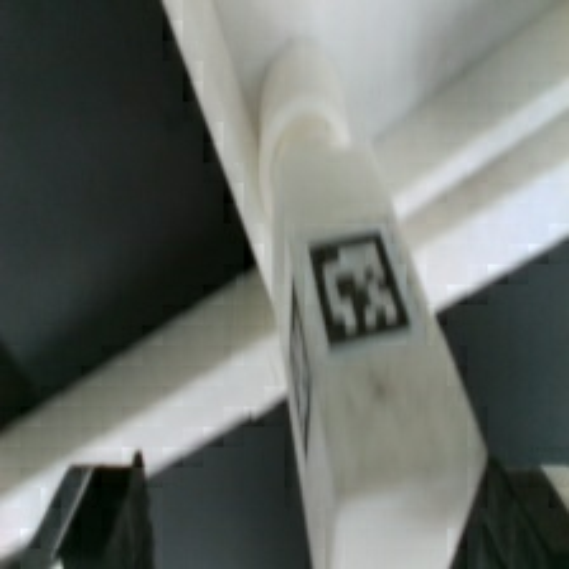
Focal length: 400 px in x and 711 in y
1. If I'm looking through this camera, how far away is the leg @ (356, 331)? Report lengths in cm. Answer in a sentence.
From the lens, the leg @ (356, 331) is about 9.4 centimeters away.
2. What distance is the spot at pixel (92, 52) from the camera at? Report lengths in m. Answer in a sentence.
The spot at pixel (92, 52) appears at a camera distance of 0.154 meters.
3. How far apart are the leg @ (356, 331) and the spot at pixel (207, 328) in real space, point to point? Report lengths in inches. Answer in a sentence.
The direct distance between the leg @ (356, 331) and the spot at pixel (207, 328) works out to 4.3 inches.
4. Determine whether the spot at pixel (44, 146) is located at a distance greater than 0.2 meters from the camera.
no
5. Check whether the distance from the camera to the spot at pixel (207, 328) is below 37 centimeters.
yes
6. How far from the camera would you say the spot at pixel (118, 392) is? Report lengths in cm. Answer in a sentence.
Measured from the camera, the spot at pixel (118, 392) is 19.7 centimeters away.
